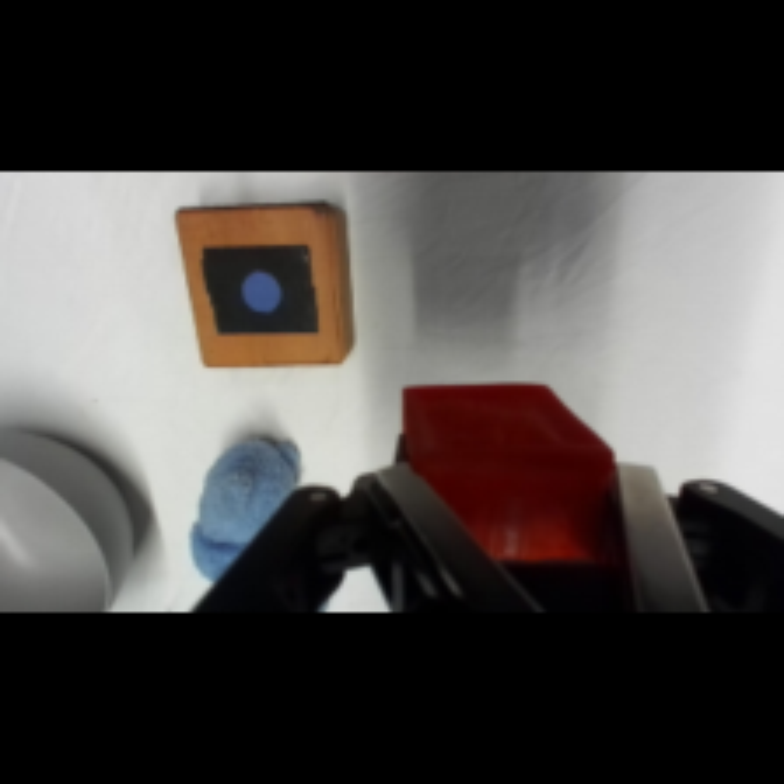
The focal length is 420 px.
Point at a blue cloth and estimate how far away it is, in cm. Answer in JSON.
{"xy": [243, 498], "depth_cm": 25.1}
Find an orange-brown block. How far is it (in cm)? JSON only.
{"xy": [264, 285], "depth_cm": 23.6}
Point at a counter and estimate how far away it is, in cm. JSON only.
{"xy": [666, 299], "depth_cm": 25.7}
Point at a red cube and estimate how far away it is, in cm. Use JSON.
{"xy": [509, 474], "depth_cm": 11.1}
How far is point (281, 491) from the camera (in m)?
0.279
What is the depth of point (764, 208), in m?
0.238
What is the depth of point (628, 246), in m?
0.250
